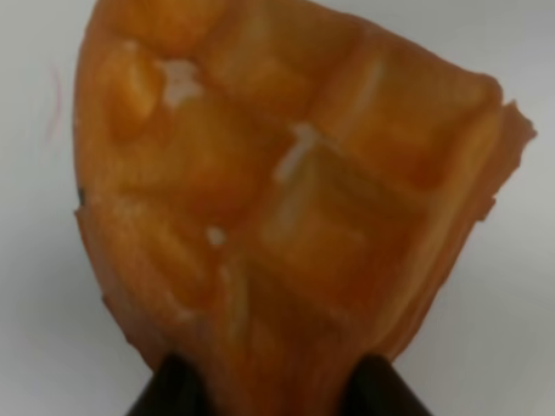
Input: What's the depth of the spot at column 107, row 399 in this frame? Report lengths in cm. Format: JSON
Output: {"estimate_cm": 20.3}
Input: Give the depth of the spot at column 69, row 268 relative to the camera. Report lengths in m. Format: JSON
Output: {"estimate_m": 0.222}
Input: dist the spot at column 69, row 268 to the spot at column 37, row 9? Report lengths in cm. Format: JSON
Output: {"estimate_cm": 10.4}
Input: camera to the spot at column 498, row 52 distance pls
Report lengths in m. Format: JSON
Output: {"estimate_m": 0.233}
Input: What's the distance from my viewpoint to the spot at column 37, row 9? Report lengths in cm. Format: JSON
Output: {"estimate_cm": 26.7}
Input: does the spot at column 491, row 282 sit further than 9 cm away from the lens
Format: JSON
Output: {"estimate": true}
